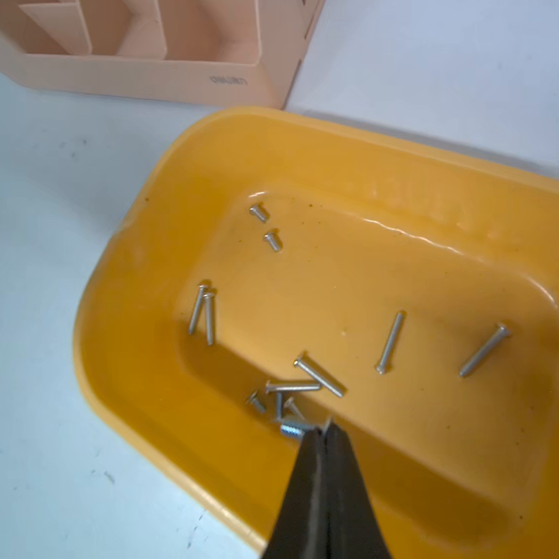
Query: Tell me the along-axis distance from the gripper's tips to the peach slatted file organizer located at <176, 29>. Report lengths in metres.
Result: 0.24 metres
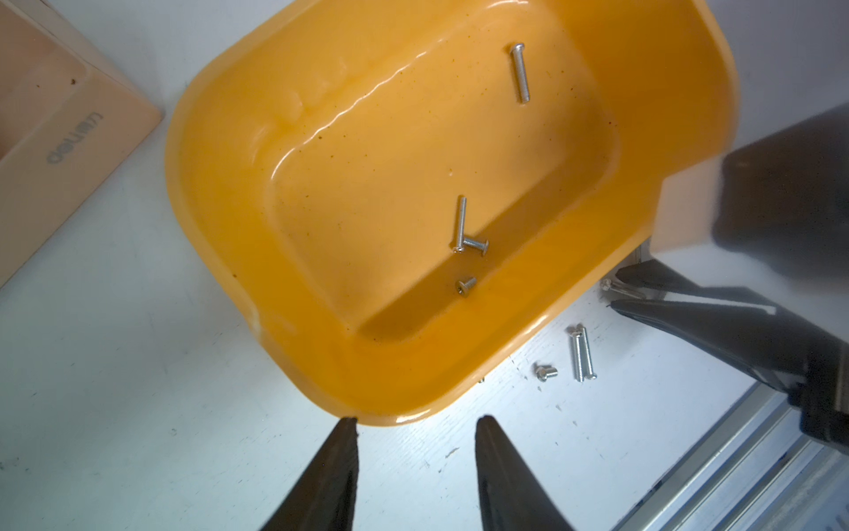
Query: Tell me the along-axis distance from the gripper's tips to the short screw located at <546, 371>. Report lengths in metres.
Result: 0.08 metres
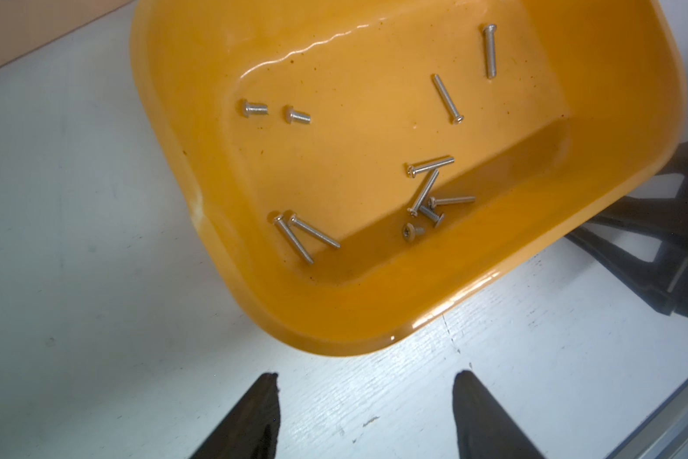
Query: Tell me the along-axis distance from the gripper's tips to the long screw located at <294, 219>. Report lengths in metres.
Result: 0.09 metres
